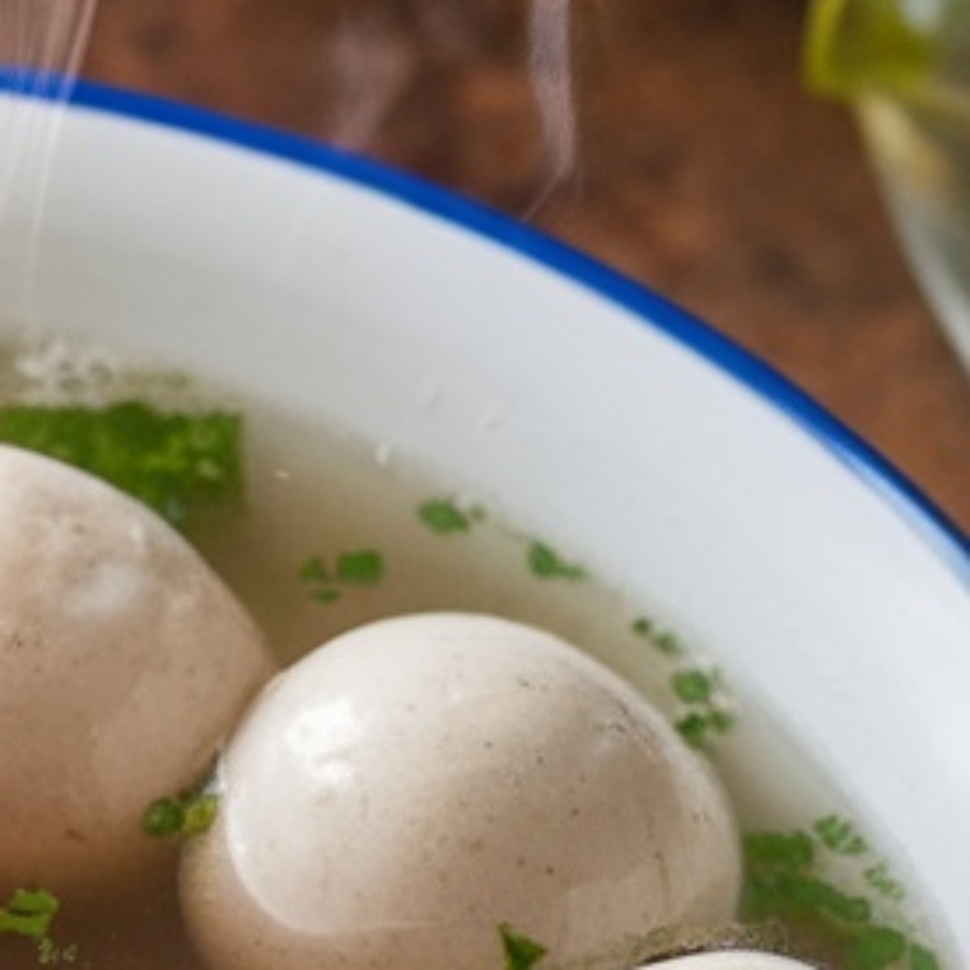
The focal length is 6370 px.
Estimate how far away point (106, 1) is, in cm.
55.6
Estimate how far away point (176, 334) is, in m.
0.465
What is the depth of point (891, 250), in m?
0.536
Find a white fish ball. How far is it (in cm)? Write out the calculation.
Position in the image: (449, 838)
Opposite edges: (187, 901), (716, 775)
Span in pixels = sqrt((716 - 187)^2 + (901 - 775)^2) = 544 px
Physical span: about 3.7 cm
Distance = focal length * physical span / span in pixels = 6370 * 3.7 / 544 = 43.3 cm
